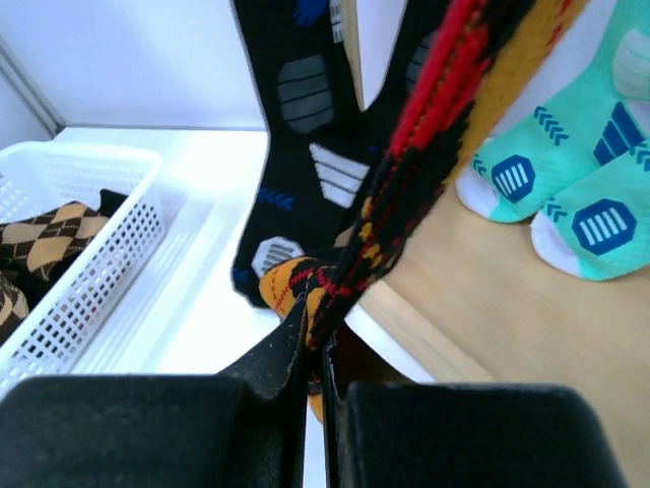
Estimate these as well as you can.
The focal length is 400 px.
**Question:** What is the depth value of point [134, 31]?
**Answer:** 60.9cm

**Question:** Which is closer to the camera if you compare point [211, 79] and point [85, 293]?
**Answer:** point [85, 293]

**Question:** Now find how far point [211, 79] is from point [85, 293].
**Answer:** 40.5cm

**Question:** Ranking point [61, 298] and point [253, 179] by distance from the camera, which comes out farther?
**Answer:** point [253, 179]

